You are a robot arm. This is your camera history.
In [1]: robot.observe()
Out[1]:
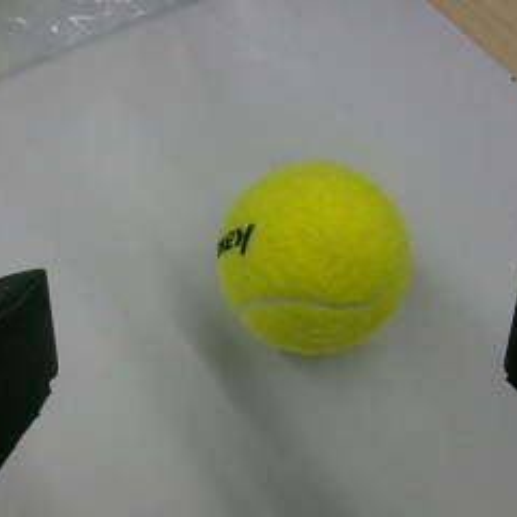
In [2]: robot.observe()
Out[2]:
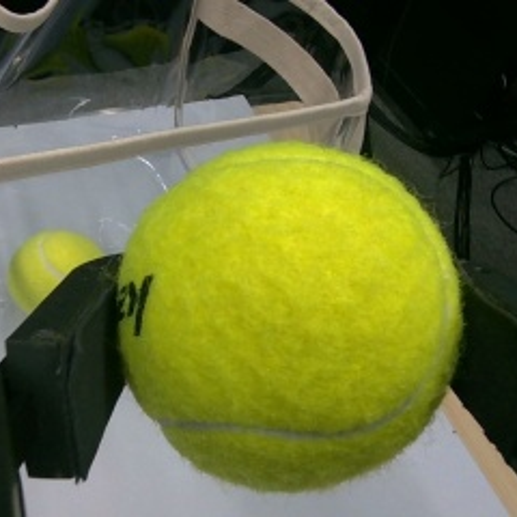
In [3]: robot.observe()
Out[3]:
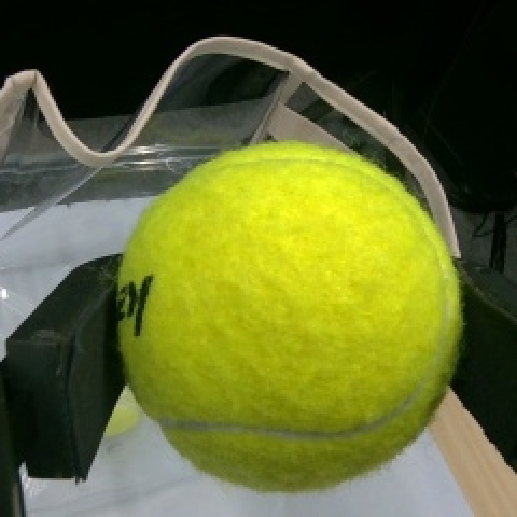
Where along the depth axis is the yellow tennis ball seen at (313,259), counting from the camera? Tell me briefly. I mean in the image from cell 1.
12.9 centimetres or so.
